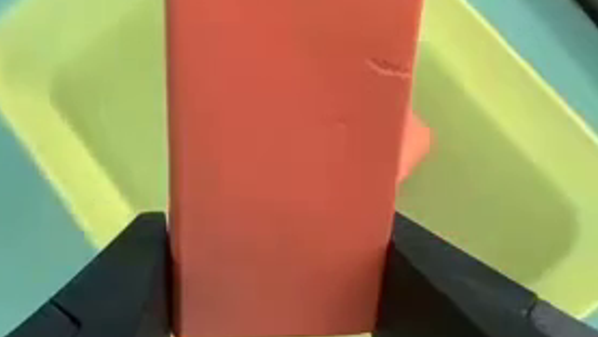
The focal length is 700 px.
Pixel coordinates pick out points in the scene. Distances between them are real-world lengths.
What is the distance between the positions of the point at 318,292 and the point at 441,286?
22mm

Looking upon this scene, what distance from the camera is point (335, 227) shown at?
0.095 metres

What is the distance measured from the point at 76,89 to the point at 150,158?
5.7cm

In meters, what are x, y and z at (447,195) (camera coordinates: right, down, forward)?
(0.071, 0.013, 0.355)

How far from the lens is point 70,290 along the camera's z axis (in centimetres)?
7.7

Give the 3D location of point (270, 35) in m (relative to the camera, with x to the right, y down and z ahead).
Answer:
(-0.003, -0.015, 0.081)

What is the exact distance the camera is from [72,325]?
0.069m

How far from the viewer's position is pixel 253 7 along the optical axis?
0.079 metres

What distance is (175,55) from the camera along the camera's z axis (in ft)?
0.264

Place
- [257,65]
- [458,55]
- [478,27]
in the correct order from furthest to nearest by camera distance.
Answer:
[458,55] > [478,27] > [257,65]

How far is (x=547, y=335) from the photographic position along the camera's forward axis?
0.072m

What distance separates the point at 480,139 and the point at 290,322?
274 mm

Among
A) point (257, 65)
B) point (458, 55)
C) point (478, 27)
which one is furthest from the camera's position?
point (458, 55)

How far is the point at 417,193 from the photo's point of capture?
356mm

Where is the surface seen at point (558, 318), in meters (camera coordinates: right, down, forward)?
(0.026, 0.015, 0.076)

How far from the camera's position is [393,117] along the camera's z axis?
0.294 ft

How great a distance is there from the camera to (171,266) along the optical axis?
9.3cm

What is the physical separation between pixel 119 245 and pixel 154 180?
279 mm

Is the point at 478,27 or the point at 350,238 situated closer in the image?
the point at 350,238

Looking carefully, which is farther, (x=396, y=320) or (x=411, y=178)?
(x=411, y=178)

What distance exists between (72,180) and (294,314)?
246mm

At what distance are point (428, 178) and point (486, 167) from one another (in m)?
0.028
